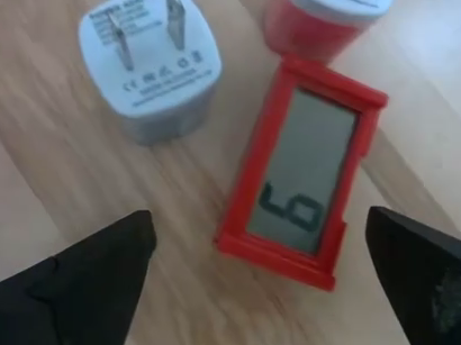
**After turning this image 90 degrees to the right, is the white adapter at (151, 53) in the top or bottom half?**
top

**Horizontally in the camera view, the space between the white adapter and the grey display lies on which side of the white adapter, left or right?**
right

